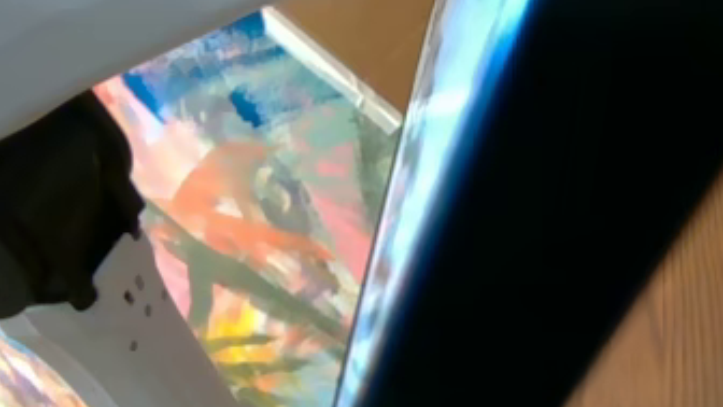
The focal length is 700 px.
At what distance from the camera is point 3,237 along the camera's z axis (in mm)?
279

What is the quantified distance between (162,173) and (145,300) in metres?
0.760

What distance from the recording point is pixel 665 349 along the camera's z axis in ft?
1.461

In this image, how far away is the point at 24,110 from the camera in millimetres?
254

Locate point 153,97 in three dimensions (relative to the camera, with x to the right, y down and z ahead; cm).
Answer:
(-29.1, -14.9, 99.7)

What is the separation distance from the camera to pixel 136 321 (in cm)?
35.5

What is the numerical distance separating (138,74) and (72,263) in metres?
0.719

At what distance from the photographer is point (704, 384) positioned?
0.403 metres

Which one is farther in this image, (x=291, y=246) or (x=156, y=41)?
(x=291, y=246)

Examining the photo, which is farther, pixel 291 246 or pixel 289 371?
pixel 289 371

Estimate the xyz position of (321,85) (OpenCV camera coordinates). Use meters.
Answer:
(-0.051, -0.154, 0.910)

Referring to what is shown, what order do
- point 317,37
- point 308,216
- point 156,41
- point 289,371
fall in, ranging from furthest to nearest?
1. point 289,371
2. point 308,216
3. point 317,37
4. point 156,41

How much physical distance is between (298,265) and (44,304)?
0.844 meters

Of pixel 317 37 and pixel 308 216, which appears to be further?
pixel 308 216

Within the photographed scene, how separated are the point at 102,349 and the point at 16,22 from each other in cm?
16.7

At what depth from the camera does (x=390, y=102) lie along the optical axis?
2.901 feet

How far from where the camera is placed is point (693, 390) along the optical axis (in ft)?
1.332

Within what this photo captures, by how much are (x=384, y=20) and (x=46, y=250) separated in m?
0.589

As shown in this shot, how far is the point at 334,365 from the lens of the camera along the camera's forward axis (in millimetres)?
1294

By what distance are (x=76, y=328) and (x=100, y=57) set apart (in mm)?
144

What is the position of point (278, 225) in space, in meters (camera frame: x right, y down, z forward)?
(-0.127, 0.033, 1.096)

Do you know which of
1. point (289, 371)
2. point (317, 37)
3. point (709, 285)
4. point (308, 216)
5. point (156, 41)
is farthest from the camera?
point (289, 371)

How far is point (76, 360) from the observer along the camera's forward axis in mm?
332
